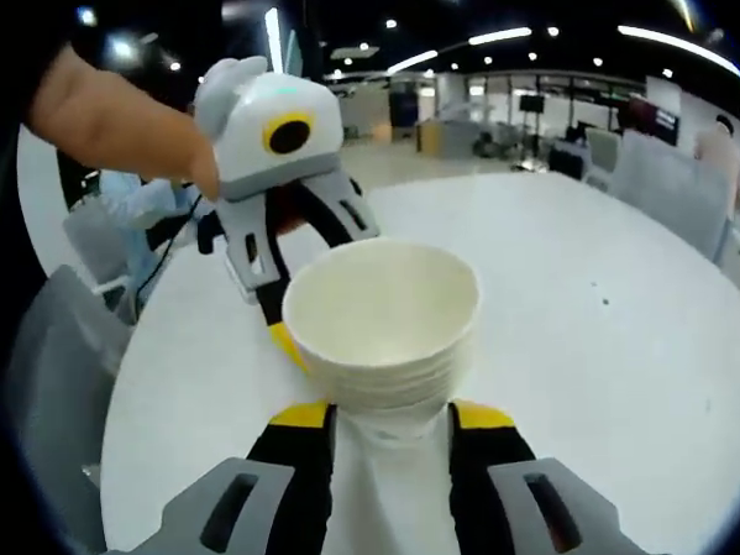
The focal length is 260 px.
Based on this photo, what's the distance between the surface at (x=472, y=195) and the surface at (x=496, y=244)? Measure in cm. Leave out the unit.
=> 22.0
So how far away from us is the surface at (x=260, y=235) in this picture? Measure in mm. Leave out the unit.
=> 146
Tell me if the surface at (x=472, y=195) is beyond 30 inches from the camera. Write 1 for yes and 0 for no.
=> 0
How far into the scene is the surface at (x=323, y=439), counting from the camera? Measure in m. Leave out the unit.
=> 0.076
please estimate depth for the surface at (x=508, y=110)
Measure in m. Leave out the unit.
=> 3.968
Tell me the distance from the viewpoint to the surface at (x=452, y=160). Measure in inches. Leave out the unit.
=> 176.2
